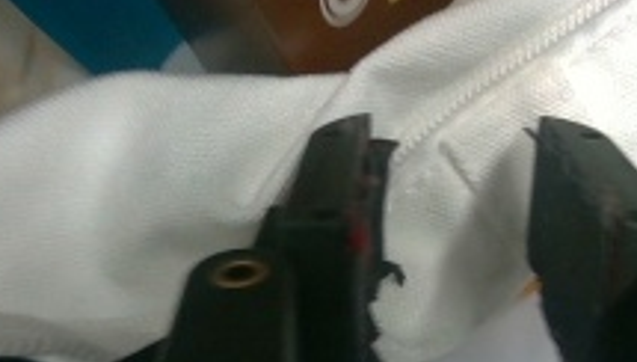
Query: Check: the point at 57,232 nearer than 2 inches to camera? (Y/N)
Result: N.
Query: Quick one: depth of the point at 428,149 (inches)?
Result: 3.9 inches.
Query: distance camera the point at 134,215
In inches, please.
Result: 4.2 inches.
Query: i need the depth for the point at 614,313
In inches, please.
Result: 2.8 inches.
Query: what is distance between the point at 614,313 and the point at 519,140
In inches, please.
Result: 1.5 inches.
Query: In this photo, does the point at 96,149 lie less than 9.8 inches from the point the shot was taken from? (Y/N)
Result: Y.
Query: What's the distance from my viewpoint to the point at 519,140 (inches)?
Result: 4.0 inches.
